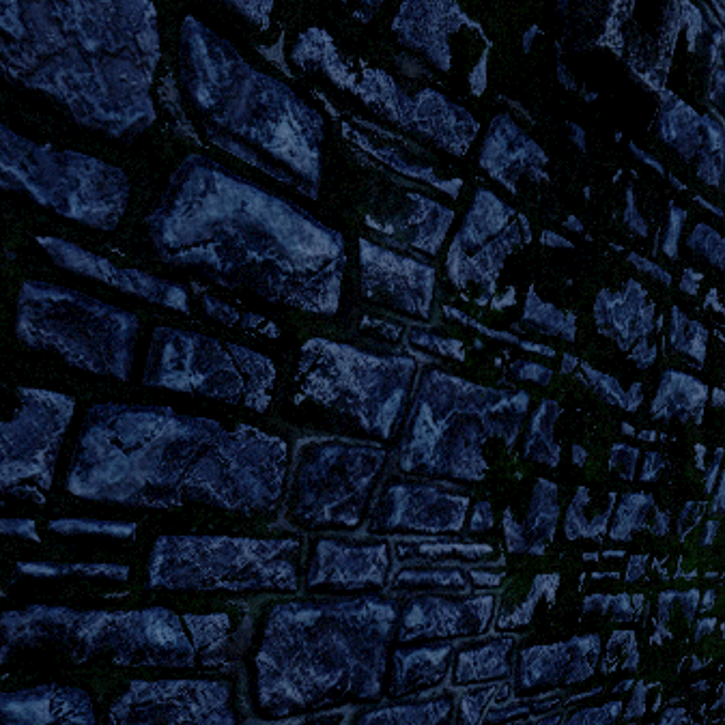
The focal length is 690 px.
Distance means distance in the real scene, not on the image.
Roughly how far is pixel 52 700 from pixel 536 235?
9.98 ft

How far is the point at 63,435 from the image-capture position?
2365mm

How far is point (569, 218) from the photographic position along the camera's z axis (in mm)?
3831

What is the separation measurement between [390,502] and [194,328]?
1293mm

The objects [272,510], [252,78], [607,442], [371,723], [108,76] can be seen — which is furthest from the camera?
[607,442]

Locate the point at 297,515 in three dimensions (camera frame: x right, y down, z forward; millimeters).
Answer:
(-276, 675, 2968)

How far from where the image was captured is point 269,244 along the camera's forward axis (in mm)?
2751

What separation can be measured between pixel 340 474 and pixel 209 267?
1.08 metres

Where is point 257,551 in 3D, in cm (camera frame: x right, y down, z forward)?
(-44, 81, 286)

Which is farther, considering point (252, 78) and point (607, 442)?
point (607, 442)

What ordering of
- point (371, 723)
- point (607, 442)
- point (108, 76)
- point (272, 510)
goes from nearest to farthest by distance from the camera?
point (108, 76), point (272, 510), point (371, 723), point (607, 442)

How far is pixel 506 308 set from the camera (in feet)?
11.9

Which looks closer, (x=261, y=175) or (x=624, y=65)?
(x=261, y=175)

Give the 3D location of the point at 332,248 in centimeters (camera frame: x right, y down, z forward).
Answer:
(-12, -46, 293)

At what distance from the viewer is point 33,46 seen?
222cm

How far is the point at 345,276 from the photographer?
2980mm

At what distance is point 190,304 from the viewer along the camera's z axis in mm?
2584

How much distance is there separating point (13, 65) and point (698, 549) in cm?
549

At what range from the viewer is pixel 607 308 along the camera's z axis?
13.6 feet

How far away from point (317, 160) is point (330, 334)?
69 cm

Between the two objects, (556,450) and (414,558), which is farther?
(556,450)

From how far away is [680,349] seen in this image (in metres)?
4.76

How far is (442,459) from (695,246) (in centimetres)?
259
